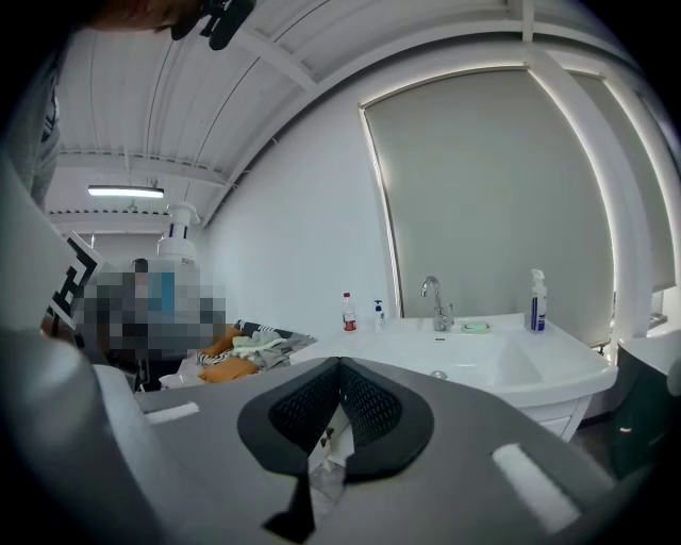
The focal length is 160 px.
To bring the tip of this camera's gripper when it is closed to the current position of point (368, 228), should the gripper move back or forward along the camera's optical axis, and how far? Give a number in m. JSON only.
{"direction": "forward", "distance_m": 0.825}

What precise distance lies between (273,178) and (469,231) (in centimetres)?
178.7

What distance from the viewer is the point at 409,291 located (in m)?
0.957

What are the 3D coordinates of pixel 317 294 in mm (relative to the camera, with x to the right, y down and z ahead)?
(-165, 147, 1164)

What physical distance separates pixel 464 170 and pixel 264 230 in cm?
176.7

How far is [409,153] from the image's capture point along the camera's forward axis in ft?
2.897

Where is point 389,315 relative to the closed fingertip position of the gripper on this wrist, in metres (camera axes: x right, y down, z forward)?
(0.283, 0.176, 0.748)

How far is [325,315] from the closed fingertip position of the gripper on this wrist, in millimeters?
1055

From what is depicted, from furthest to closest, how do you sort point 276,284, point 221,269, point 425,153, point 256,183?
point 221,269 → point 256,183 → point 276,284 → point 425,153

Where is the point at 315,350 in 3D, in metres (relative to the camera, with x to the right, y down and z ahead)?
(-0.099, 0.308, 0.608)

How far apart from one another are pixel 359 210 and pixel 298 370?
1.004 m

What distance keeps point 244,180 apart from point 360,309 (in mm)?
2391

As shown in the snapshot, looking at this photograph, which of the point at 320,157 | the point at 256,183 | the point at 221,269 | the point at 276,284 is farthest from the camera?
the point at 221,269

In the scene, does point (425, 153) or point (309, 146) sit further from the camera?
point (309, 146)

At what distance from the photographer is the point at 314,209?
117.1cm

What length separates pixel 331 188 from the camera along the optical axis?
1081 mm

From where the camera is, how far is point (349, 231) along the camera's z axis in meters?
1.005

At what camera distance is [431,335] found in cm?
61.9

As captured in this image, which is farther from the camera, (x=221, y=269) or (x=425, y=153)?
(x=221, y=269)

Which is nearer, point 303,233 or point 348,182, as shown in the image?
point 348,182

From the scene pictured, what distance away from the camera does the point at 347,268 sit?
101.7 cm

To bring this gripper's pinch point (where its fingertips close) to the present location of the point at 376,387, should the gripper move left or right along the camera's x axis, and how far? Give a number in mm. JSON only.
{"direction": "right", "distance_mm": 25}

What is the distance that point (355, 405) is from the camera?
0.080 m

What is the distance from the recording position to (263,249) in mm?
1586

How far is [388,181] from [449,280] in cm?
75.2

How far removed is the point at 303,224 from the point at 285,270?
0.437 m

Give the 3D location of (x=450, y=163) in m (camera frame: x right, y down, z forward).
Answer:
(0.671, -0.675, 0.746)
